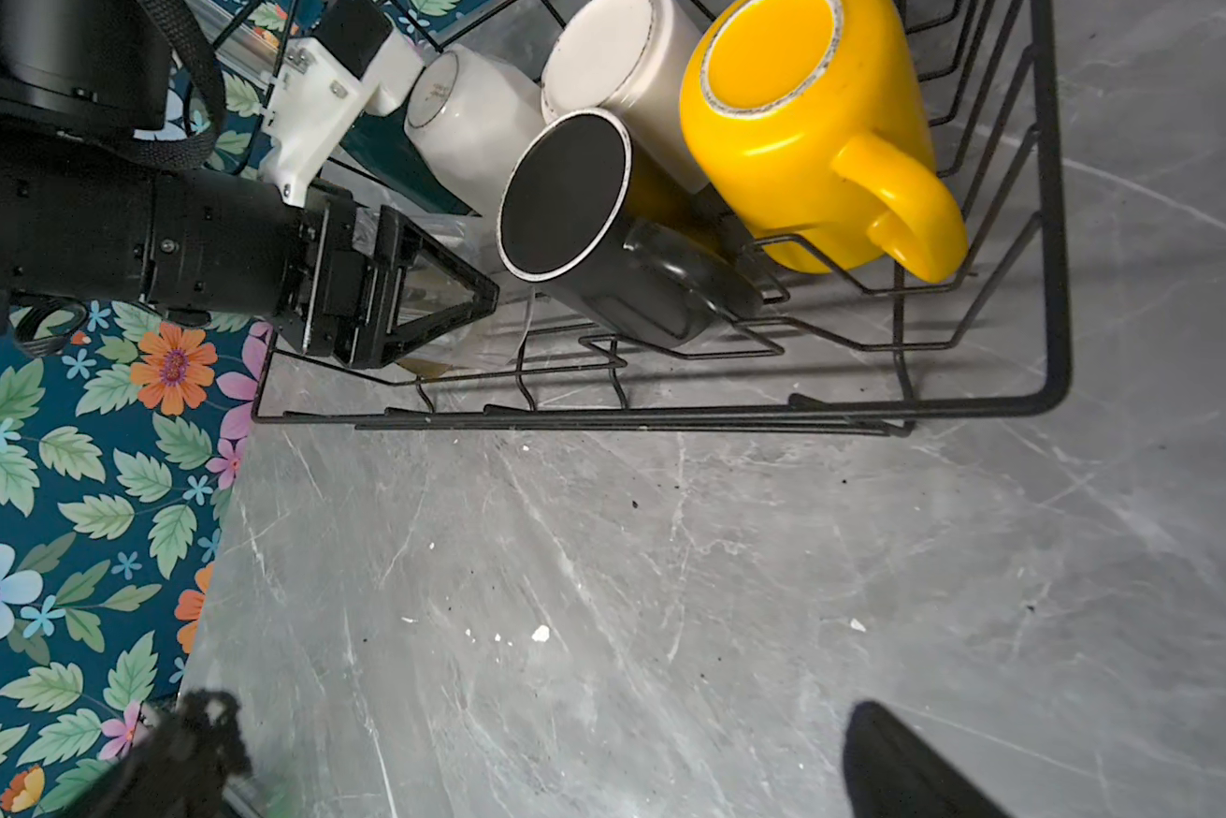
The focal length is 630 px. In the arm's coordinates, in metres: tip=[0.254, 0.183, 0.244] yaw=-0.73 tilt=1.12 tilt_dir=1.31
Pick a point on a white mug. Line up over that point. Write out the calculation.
White mug: pixel (473, 126)
Spot straight below the gripper: (923, 716)
Offset right in the image ≈ -0.118 m
Offset up in the image ≈ 0.273 m
Image right, in the arm's axes = (cos(yaw), sin(yaw)) = (cos(-0.73), sin(-0.73)) = (0.745, -0.667)
Image up, in the arm's axes = (-sin(yaw), cos(yaw)) = (0.667, 0.745)
Move = offset right × image right + offset up × image up = -0.118 × (0.745, -0.667) + 0.273 × (0.667, 0.745) = (0.094, 0.282) m
Goal = tip + move = (0.254, 0.183) + (0.094, 0.282) = (0.348, 0.465) m
Distance to move = √(0.094² + 0.282²) = 0.297 m
Lined up before the move (within 0.02 m)? 0.297 ≥ 0.02, so no
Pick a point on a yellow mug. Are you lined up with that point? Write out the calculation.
Yellow mug: pixel (803, 110)
Spot straight below the gripper: (923, 716)
Offset right in the image ≈ 0.039 m (measured parallel to the ground, though from here the point appears left of the landing spot)
Offset up in the image ≈ 0.173 m
Image right, in the arm's axes = (cos(yaw), sin(yaw)) = (cos(-0.73), sin(-0.73)) = (0.745, -0.667)
Image up, in the arm's axes = (-sin(yaw), cos(yaw)) = (0.667, 0.745)
Move = offset right × image right + offset up × image up = 0.039 × (0.745, -0.667) + 0.173 × (0.667, 0.745) = (0.144, 0.103) m
Goal = tip + move = (0.254, 0.183) + (0.144, 0.103) = (0.398, 0.286) m
Distance to move = √(0.144² + 0.103²) = 0.177 m
Lined up (within 0.02 m)? 0.177 ≥ 0.02, so no
